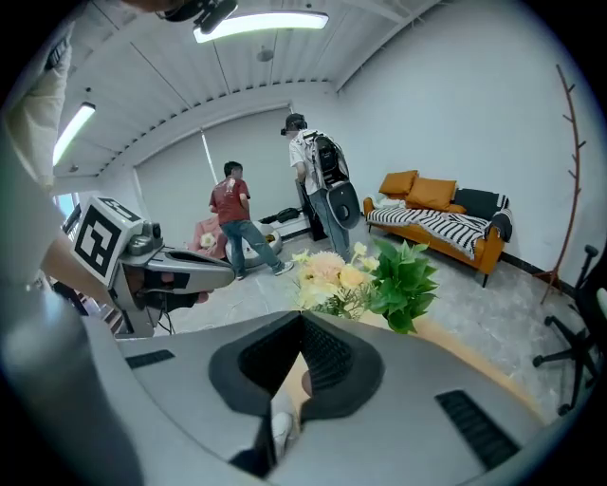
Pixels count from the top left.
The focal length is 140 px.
In this image, the depth of the spot at x=210, y=196 is roughly 242 centimeters.
The real-world distance between the spot at x=261, y=295 and the spot at x=210, y=196 is approximately 219 centimeters.
Measured in 3D, the distance from the spot at x=250, y=207 to the spot at x=394, y=312 is 278 centimeters.
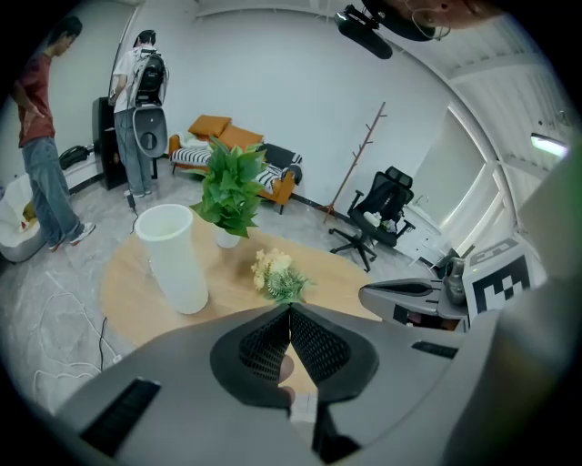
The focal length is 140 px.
In this image, the depth of the spot at x=383, y=140 is roughly 138 centimeters.
The real-world distance between the spot at x=298, y=219 and the spot at x=376, y=227 is approximately 88 centimeters.
Measured in 3D, the distance from the spot at x=383, y=140 to the spot at x=324, y=157 is 83 centimeters.
